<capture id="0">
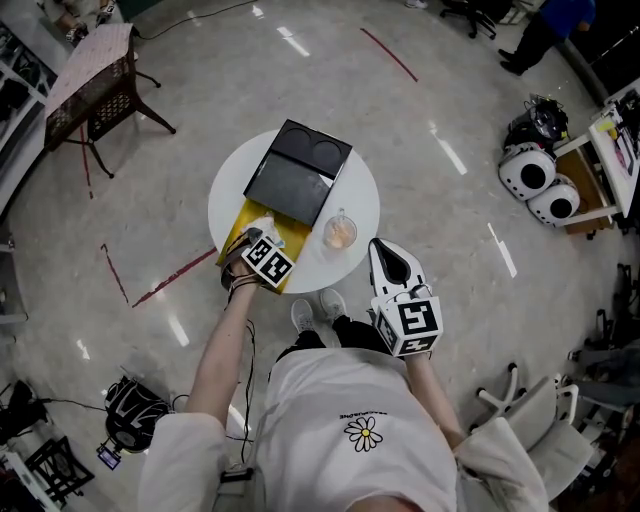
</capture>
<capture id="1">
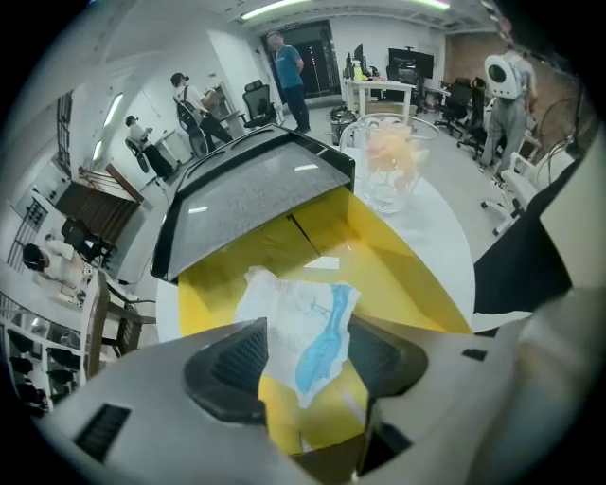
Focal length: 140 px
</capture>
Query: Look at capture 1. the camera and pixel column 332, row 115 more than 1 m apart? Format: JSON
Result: {"answer": true}
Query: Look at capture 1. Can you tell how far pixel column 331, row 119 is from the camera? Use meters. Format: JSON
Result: {"answer_m": 1.35}
